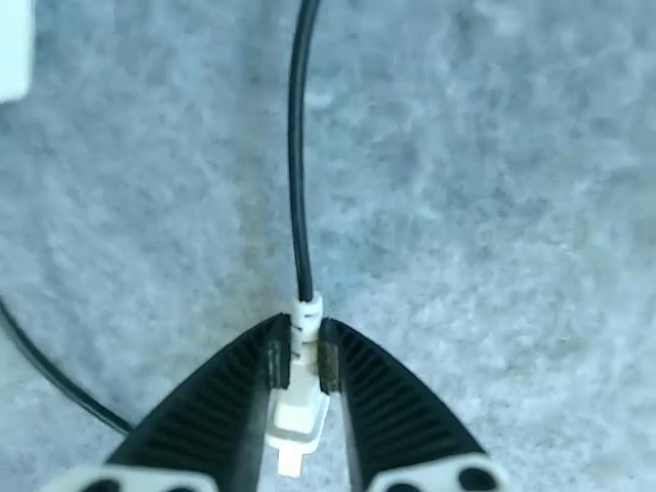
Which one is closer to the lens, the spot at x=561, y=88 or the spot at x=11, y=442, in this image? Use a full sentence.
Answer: Of the spot at x=561, y=88 and the spot at x=11, y=442, the one in front from the camera's view is the spot at x=561, y=88.
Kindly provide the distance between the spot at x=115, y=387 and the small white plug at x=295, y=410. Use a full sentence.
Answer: Going straight from the spot at x=115, y=387 to the small white plug at x=295, y=410 covers 6.4 centimeters.
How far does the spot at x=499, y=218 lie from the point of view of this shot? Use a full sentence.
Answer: The estimated depth of the spot at x=499, y=218 from the camera is 11.5 centimeters.
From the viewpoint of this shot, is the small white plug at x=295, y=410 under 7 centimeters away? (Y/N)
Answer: N
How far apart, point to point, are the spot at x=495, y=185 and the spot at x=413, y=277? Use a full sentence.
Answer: The spot at x=495, y=185 and the spot at x=413, y=277 sit about 3.2 centimeters from each other.
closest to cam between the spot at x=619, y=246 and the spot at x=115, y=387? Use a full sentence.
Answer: Looking at the spot at x=619, y=246 and the spot at x=115, y=387, what sits nearer the lens is the spot at x=619, y=246.
